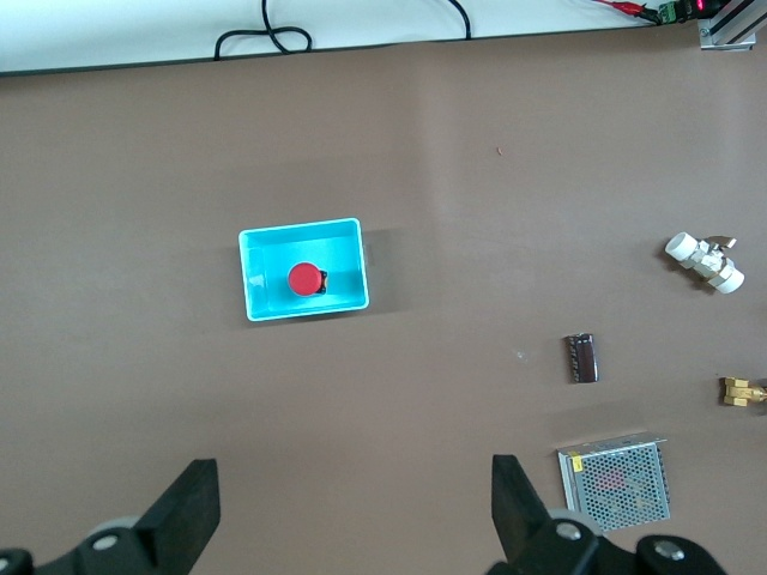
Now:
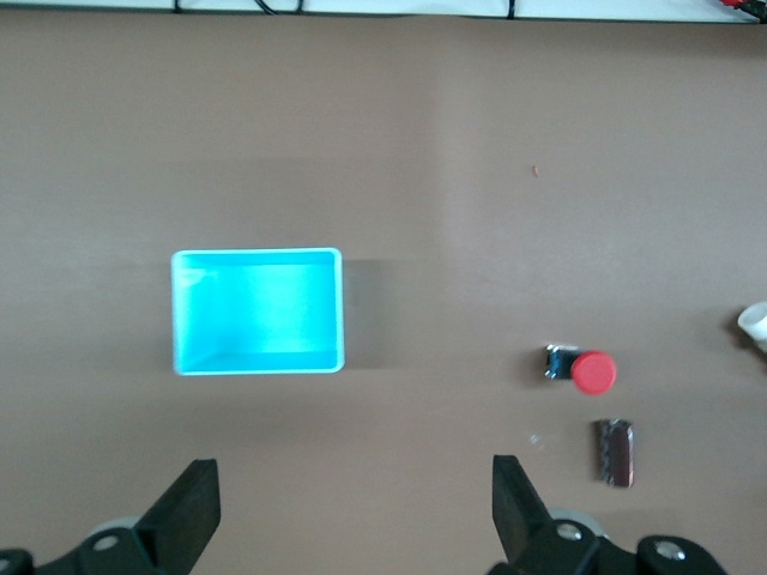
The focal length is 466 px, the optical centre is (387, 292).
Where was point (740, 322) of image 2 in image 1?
[666, 249]
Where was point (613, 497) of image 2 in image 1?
[584, 394]
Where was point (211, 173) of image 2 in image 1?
[255, 175]
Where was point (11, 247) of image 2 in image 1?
[109, 245]
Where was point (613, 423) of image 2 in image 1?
[578, 337]
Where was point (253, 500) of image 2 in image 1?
[308, 421]
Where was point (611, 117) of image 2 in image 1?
[553, 105]
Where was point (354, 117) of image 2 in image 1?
[358, 124]
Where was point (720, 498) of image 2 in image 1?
[668, 387]
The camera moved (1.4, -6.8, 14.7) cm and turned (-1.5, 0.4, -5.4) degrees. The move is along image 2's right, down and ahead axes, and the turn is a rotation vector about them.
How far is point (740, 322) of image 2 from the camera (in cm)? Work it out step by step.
Same point in image 1: (666, 249)
Lens distortion: small
With the camera's turn undone = (666, 249) rotated by (1.5, -0.4, 5.4) degrees = (666, 263)
Parallax in x = 666 - 740 = -74 px
Pixels from centre = 666 - 387 = 279 px
Depth = (focal length × move right - pixels from centre × move ahead) / parallax = (466 × 1.4 - 279 × 14.7) / (-74) = (652.4 - 4101.3) / (-74) = -3448.9 / (-74) = 46.6 cm
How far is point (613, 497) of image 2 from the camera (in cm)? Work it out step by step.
Same point in image 1: (584, 394)
Lens distortion: small
With the camera's turn undone = (584, 394) rotated by (1.5, -0.4, 5.4) degrees = (569, 399)
Parallax in y = 399 - 497 = -98 px
Pixels from centre = 399 - 292 = 107 px
Depth = (focal length × move down - pixels from centre × move ahead) / parallax = (466 × (-6.8) - 107 × 14.7) / (-98) = (-3168.8 - 1572.9) / (-98) = -4741.7 / (-98) = 48.4 cm
